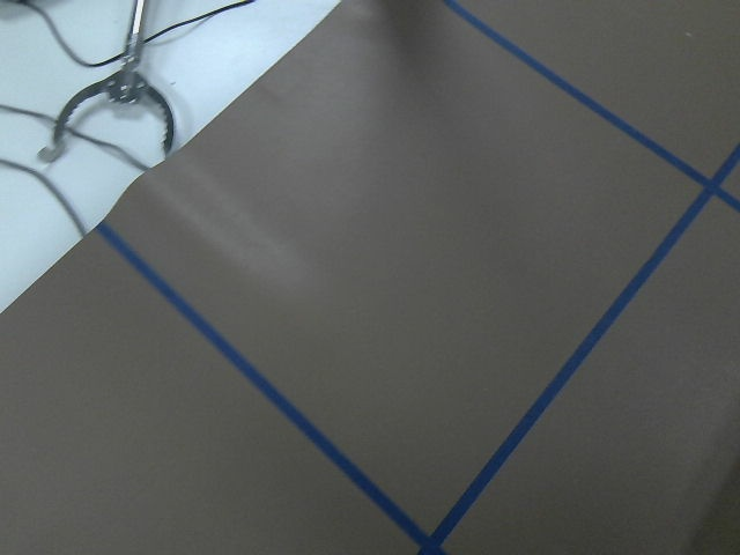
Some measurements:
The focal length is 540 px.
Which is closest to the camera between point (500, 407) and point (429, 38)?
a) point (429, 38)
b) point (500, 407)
b
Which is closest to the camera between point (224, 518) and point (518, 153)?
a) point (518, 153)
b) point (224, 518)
b
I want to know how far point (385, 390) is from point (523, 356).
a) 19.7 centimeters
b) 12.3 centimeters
b
